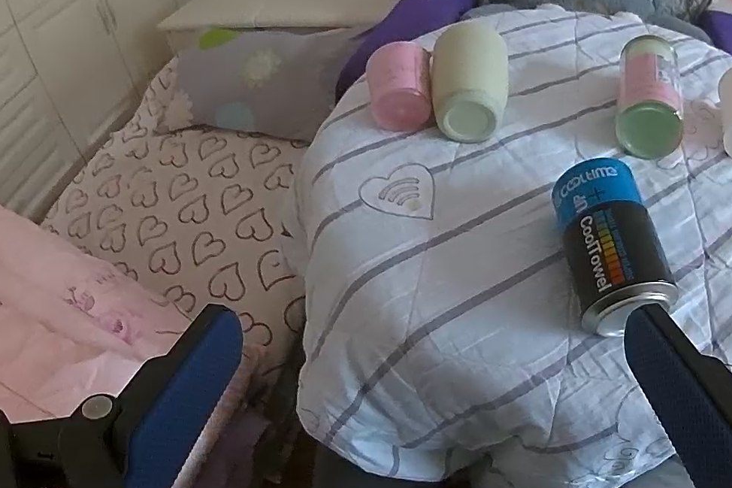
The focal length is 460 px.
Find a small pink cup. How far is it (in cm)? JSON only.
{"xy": [396, 71], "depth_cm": 42.8}
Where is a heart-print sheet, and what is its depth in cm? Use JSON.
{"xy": [450, 353], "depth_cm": 28.7}
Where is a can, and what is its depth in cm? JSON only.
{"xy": [609, 237], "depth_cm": 26.8}
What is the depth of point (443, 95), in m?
0.407
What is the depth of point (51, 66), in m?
1.284
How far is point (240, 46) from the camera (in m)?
1.224
